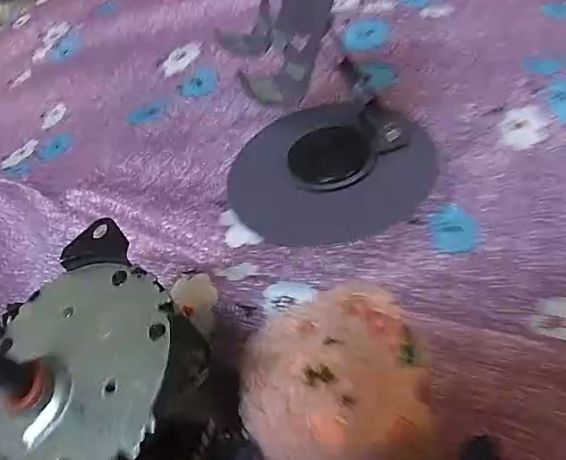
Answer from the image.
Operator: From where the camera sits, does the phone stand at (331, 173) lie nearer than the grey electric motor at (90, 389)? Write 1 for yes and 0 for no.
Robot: 0
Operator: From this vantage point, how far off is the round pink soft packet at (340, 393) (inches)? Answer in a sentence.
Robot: The round pink soft packet at (340, 393) sits 4.3 in from the camera.
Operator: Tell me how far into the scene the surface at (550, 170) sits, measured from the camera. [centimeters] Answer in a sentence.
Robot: From the viewpoint of this photo, the surface at (550, 170) is 16.9 cm away.
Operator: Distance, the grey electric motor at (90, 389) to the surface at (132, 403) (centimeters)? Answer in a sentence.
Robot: The real-world distance between the grey electric motor at (90, 389) and the surface at (132, 403) is approximately 1.2 cm.
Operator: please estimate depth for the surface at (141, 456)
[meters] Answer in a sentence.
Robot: The camera is separated from the surface at (141, 456) by 0.101 m.
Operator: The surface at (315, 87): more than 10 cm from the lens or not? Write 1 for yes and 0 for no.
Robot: 1
